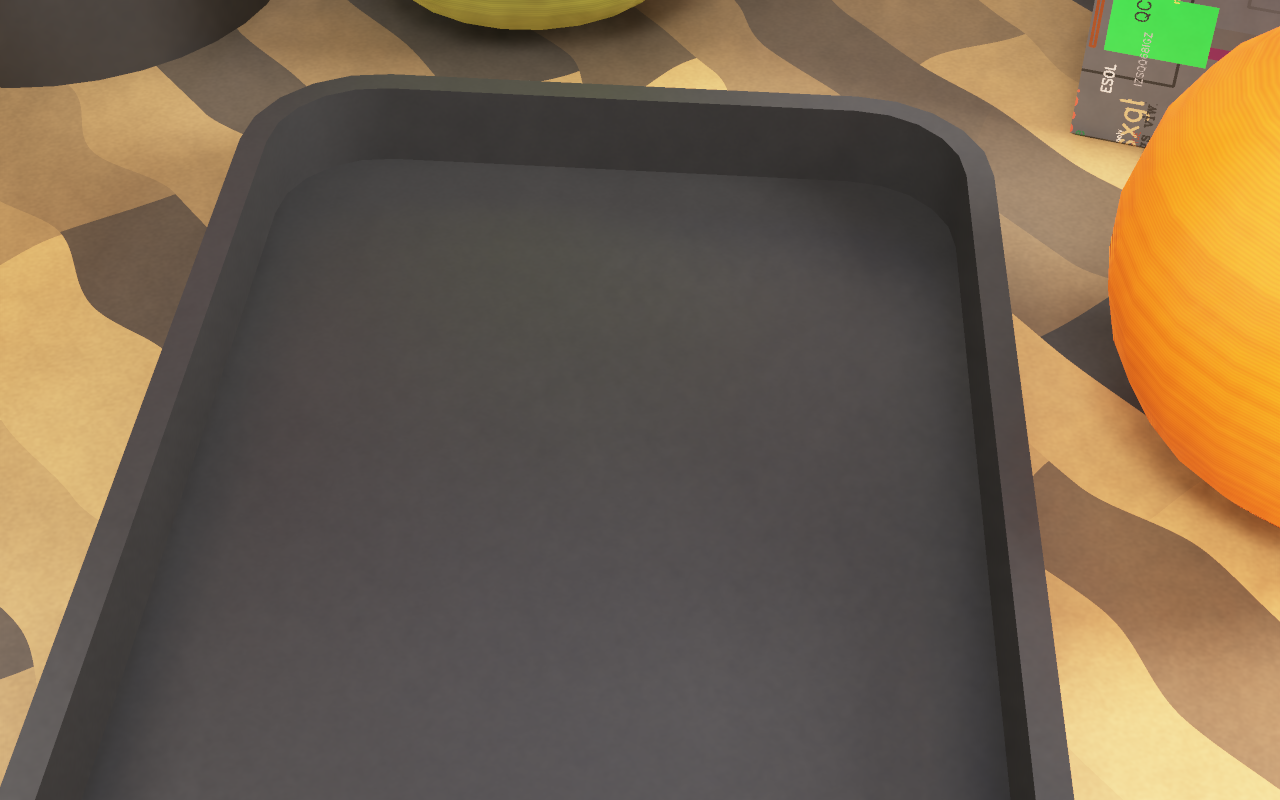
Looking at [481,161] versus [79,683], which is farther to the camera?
[481,161]

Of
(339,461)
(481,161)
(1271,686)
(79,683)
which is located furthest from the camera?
(481,161)

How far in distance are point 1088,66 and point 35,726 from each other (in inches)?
8.02

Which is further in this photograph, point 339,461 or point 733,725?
point 339,461

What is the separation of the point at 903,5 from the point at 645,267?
0.099 m

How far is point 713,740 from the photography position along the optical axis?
0.796 feet

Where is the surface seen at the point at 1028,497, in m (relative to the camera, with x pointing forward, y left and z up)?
(0.256, -0.049, -0.012)

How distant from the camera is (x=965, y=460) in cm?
28.1

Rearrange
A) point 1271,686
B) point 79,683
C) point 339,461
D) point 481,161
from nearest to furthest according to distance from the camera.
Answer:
point 79,683, point 1271,686, point 339,461, point 481,161

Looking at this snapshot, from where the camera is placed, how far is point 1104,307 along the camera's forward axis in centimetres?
31.2

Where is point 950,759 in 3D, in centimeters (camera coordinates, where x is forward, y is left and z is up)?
(24.1, -3.7, -4.3)

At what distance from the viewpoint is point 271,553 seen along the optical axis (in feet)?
0.868

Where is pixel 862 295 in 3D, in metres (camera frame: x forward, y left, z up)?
(0.308, -0.034, 0.016)

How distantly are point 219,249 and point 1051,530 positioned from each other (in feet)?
0.407

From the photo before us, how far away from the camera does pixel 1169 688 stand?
0.254m

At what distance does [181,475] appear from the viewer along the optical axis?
0.891ft

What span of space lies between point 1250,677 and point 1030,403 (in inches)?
2.20

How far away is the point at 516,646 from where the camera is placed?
0.831 feet

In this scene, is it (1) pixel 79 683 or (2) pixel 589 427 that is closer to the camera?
(1) pixel 79 683

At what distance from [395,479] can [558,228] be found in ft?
0.202

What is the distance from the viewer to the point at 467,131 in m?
0.329

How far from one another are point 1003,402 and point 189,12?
170mm

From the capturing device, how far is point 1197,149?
0.249 metres
